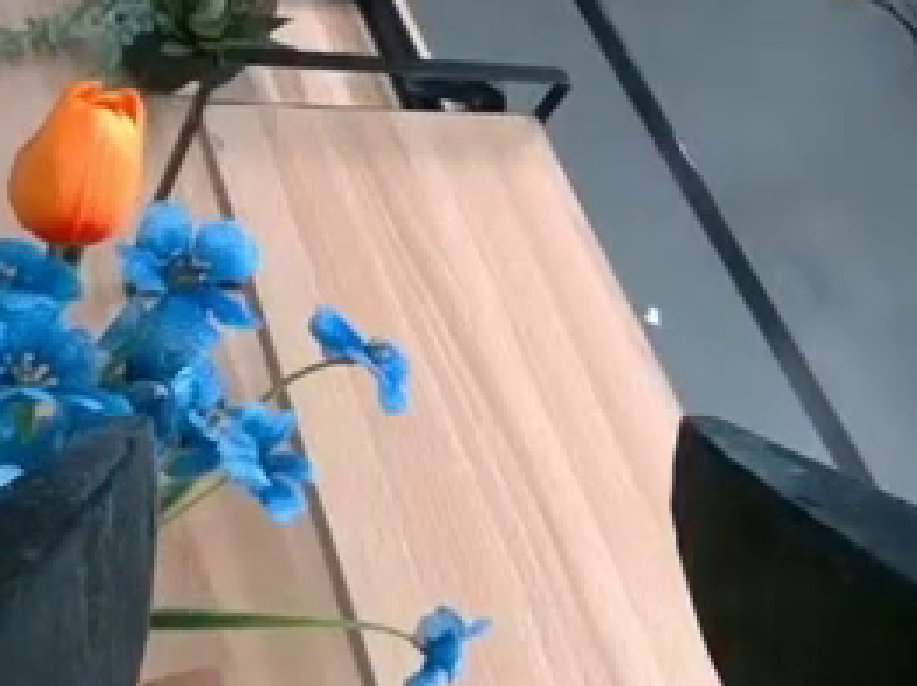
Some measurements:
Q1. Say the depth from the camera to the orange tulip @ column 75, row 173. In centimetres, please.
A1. about 28.9 centimetres

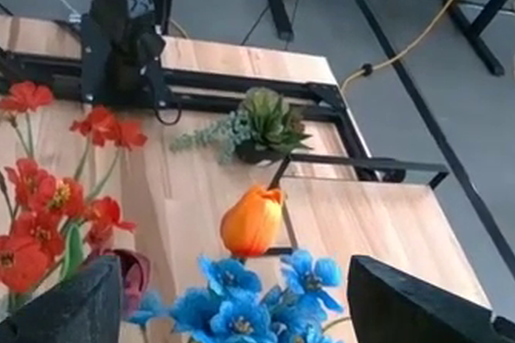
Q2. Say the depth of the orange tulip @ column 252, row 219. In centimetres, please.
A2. about 28.6 centimetres

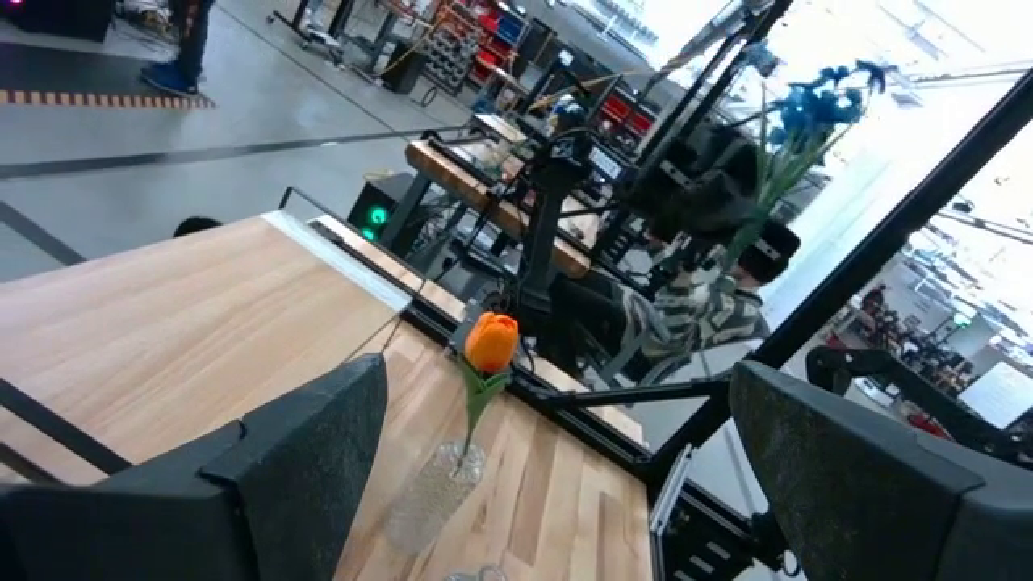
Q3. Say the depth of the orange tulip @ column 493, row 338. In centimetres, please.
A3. about 37.0 centimetres

